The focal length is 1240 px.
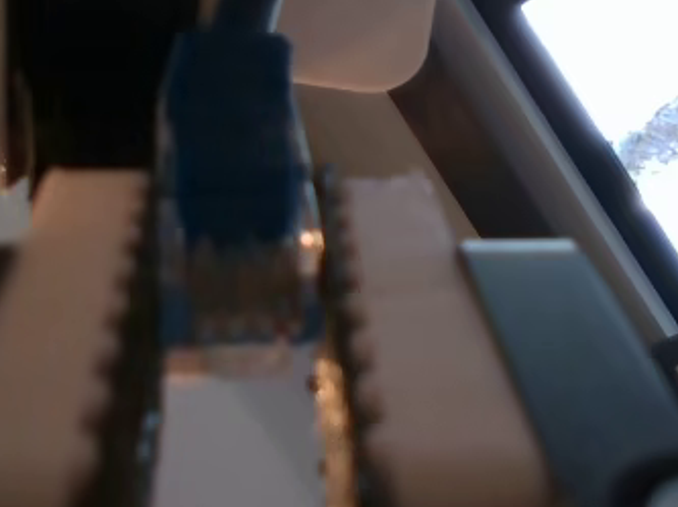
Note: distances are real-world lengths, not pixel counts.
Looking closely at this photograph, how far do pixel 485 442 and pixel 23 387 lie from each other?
0.104ft

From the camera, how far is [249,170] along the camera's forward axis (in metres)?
0.13

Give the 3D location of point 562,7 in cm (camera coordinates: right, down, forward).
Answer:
(39.3, -43.4, 220.4)

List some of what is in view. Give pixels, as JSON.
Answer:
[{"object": "plug", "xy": [229, 143]}]

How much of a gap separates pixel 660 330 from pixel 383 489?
242.0 cm

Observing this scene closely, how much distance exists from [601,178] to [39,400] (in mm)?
2291

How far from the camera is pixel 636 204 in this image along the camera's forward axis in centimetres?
233.4

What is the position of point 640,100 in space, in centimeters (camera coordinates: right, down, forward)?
(53.5, -27.3, 224.7)

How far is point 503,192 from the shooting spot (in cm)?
232.0

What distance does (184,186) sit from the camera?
0.407 ft

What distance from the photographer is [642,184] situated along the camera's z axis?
2.33 meters

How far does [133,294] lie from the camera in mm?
100

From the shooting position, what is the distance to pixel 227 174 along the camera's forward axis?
0.12 m

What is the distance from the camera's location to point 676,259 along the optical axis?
2362 mm
